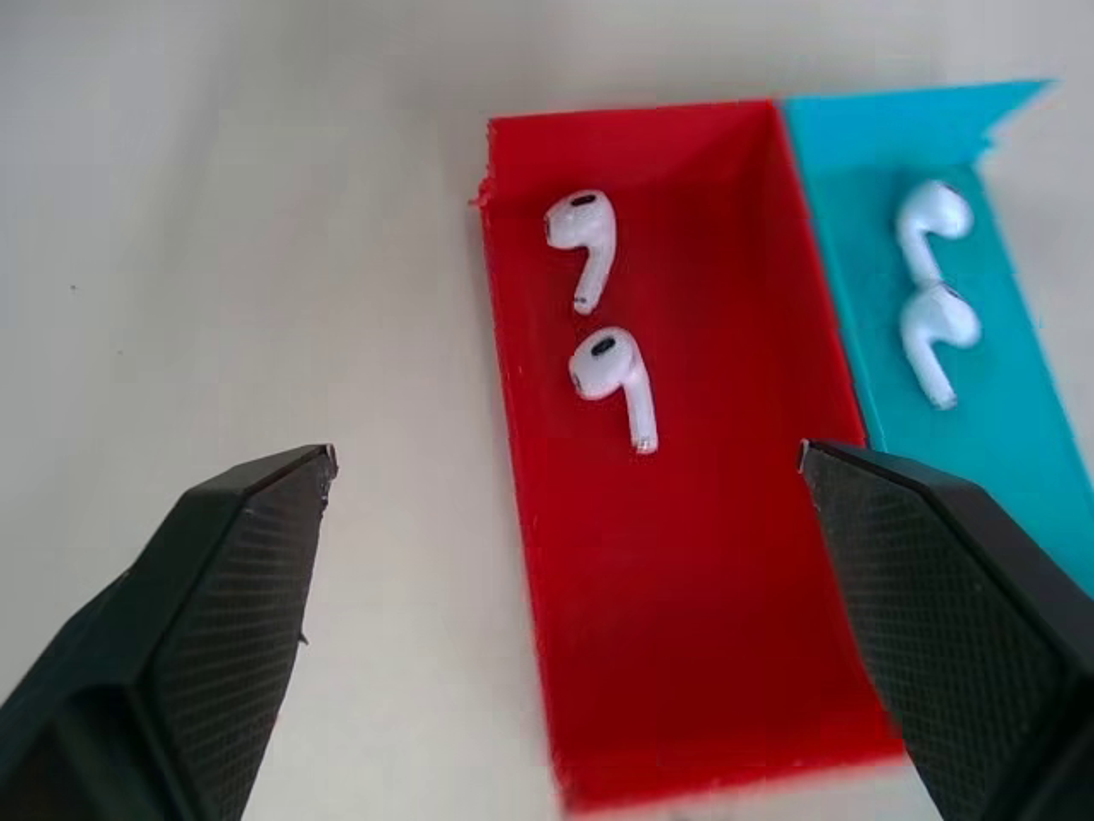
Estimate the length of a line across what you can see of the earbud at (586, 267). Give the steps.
Real size ≈ 3.4 cm
Edges: (576, 193), (592, 310)
Apparent size = √((592 − 576)² + (310 − 193)²) = 118 px
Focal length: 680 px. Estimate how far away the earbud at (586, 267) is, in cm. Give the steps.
Depth = focal length × real size ÷ apparent size = 680 × 3.4 ÷ 118 = 19.6 cm
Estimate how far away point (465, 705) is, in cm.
16.8
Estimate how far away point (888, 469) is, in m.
0.080
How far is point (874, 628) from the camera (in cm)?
8.3
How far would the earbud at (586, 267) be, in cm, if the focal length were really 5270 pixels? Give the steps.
Depth = focal length × real size ÷ apparent size = 5270 × 3.4 ÷ 118 = 151.8 cm
